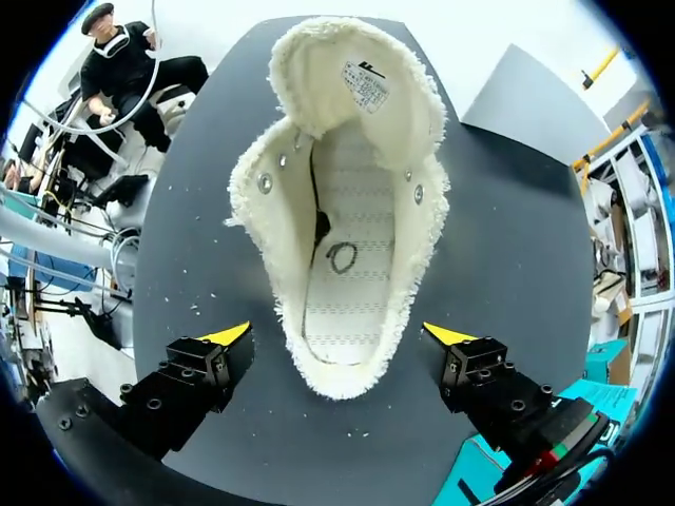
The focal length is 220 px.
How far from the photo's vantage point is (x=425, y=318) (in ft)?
0.57

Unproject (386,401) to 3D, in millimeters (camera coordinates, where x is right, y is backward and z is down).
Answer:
(43, -158, 132)

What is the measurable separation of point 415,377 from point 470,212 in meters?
0.17

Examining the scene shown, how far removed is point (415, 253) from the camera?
98 mm

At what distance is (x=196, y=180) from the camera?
19.5cm

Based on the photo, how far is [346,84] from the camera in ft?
0.31

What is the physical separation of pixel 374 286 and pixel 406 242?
63mm

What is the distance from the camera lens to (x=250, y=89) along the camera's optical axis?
0.736ft

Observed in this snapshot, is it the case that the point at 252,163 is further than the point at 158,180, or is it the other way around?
the point at 158,180

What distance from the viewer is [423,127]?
7.6cm

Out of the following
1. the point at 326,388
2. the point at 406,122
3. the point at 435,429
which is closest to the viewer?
the point at 406,122

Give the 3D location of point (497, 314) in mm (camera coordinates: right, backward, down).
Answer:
(160, -173, 65)

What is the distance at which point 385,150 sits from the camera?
0.387 feet

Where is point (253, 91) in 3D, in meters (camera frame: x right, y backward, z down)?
(-0.110, -0.223, -0.208)

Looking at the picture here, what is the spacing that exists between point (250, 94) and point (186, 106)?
1624 mm

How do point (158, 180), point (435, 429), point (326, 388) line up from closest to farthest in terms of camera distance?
point (326, 388) < point (435, 429) < point (158, 180)

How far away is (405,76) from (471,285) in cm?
18.1

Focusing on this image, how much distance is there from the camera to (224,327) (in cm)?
16.7

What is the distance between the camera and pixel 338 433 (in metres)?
0.15

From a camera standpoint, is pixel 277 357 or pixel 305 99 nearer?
pixel 305 99

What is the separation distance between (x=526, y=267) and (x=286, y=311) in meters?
0.25

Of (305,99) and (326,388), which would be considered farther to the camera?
(326,388)
